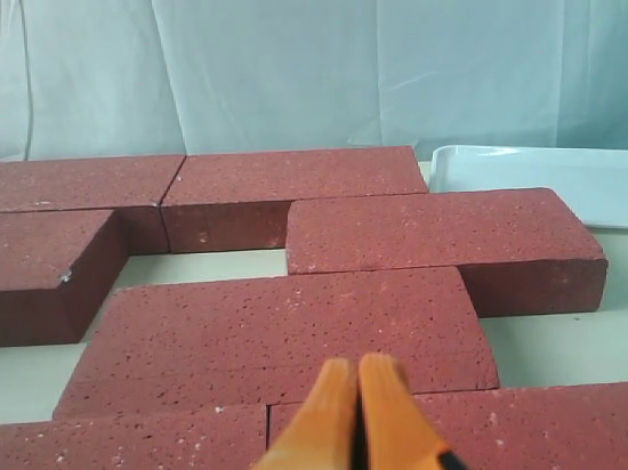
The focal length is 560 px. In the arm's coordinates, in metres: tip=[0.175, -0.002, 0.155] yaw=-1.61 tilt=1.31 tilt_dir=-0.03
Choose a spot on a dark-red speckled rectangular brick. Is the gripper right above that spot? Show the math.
Dark-red speckled rectangular brick: pixel (62, 257)
Where the gripper would land: below the image
Offset right in the image ≈ -0.229 m
Offset up in the image ≈ 0.267 m
Image right, in the arm's axes = (cos(yaw), sin(yaw)) = (cos(-1.61), sin(-1.61)) = (-0.039, -0.999)
Image up, in the arm's axes = (-sin(yaw), cos(yaw)) = (0.999, -0.039)
Move = offset right × image right + offset up × image up = -0.229 × (-0.039, -0.999) + 0.267 × (0.999, -0.039) = (0.276, 0.218) m
New position = tip + move = (0.175, -0.002) + (0.276, 0.218) = (0.451, 0.216) m
Distance to move = √(0.276² + 0.218²) = 0.352 m
Lined up (within 0.02 m)? 0.352 ≥ 0.02, so no
